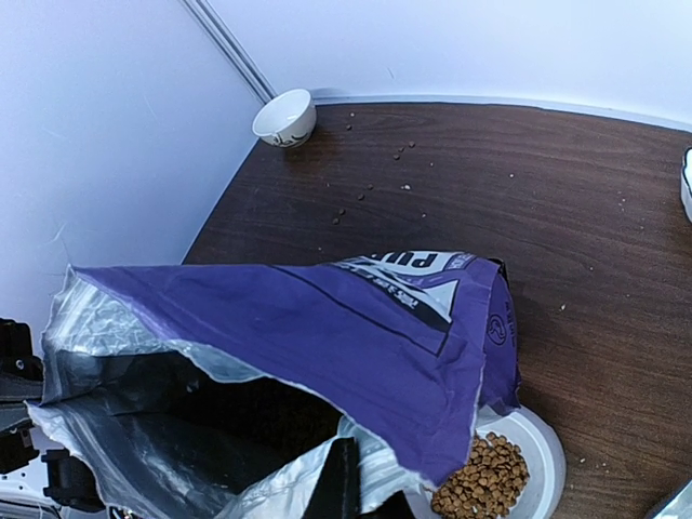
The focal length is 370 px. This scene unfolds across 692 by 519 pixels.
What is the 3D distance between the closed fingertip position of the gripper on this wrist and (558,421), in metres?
0.280

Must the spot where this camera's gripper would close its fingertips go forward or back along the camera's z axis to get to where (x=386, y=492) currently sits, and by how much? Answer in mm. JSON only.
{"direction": "back", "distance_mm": 27}

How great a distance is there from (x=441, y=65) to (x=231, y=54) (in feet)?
1.389

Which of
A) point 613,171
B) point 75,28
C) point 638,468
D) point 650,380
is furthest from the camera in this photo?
point 75,28

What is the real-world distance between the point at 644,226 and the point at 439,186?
0.263 metres

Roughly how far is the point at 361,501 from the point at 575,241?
380 millimetres

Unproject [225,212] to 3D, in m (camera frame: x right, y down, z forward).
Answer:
(-0.224, -0.079, 0.626)

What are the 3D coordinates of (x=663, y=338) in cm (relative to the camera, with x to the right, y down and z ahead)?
(30.3, 8.0, 26.1)

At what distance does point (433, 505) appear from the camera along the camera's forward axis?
27.2 centimetres

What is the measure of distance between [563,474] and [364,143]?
0.510 m

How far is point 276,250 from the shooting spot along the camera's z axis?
0.525 metres

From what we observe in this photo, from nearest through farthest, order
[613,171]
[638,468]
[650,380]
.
[638,468] → [650,380] → [613,171]

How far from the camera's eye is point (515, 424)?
10.02 inches

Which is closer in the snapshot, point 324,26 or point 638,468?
point 638,468

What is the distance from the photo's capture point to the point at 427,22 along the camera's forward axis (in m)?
0.444

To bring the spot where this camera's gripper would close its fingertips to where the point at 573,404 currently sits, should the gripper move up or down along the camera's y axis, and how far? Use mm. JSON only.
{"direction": "down", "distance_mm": 82}

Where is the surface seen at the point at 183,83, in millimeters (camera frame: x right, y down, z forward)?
(-318, -327, 592)

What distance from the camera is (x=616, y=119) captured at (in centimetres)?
39.1

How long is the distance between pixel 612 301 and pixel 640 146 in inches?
8.84

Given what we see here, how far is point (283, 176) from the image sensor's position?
602mm

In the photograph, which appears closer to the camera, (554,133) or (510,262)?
(510,262)

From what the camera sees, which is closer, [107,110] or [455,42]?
[455,42]

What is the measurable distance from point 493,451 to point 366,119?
0.521 metres

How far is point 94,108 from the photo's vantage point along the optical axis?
18.40 inches

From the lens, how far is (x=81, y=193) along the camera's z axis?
0.486 meters

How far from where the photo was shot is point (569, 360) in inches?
11.75

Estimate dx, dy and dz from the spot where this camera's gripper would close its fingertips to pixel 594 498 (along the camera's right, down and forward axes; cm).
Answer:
(21.3, 16.0, 13.3)
